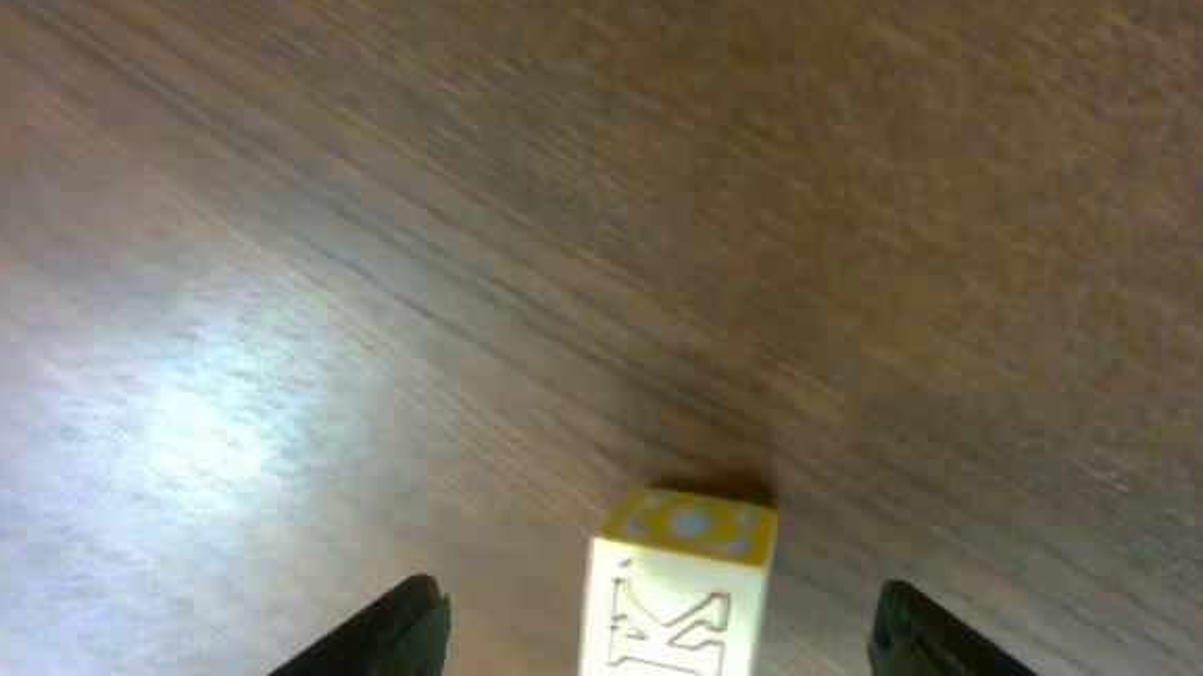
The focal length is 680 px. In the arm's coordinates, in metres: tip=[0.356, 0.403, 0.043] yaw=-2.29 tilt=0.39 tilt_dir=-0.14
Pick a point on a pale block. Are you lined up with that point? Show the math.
Pale block: at (682, 547)
Spot straight below the gripper: (679, 561)
Offset right in the image: about 0.000 m
Offset up in the image: about 0.001 m
Image right, in the arm's axes = (cos(yaw), sin(yaw)) = (cos(-2.29), sin(-2.29)) = (-0.659, -0.752)
Image up, in the arm's axes = (-sin(yaw), cos(yaw)) = (0.752, -0.659)
Move = offset right * image right + offset up * image up = 0.000 * (-0.659, -0.752) + 0.001 * (0.752, -0.659) = (0.001, -0.001) m
Target = tip + move = (0.356, 0.403) + (0.001, -0.001) = (0.357, 0.402) m
Length of the move = sqrt(0.001^2 + (-0.001)^2) = 0.001 m
Lined up (within 0.02 m)? 0.001 < 0.02, so yes
